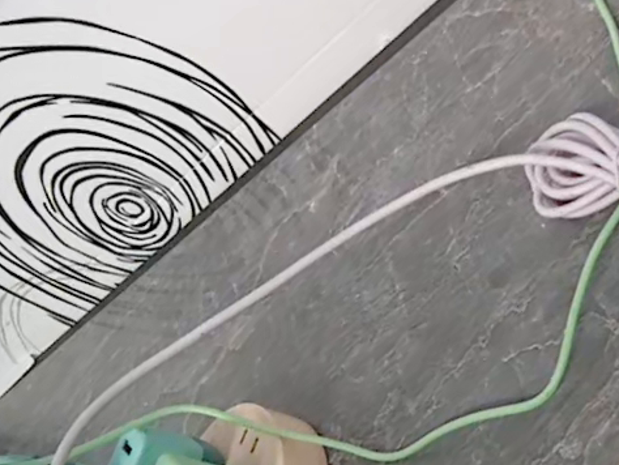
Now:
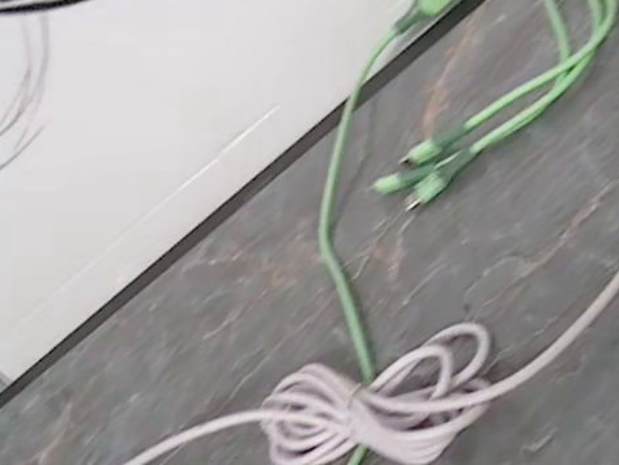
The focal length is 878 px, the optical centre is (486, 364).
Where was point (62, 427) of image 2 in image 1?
[329, 178]
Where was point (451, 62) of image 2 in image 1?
out of view
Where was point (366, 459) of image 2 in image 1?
out of view
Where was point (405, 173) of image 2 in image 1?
out of view
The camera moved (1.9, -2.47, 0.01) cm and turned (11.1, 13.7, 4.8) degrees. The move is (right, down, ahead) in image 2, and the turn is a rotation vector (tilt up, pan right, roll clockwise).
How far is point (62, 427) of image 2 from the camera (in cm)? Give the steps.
Match in image 1: (329, 178)
Lens distortion: small, but non-square pixels can throw off triangulation
Estimated depth ≈ 49.3 cm
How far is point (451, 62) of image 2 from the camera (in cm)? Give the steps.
Match in image 1: out of view, so can't triangulate
Estimated depth ≈ 43.1 cm
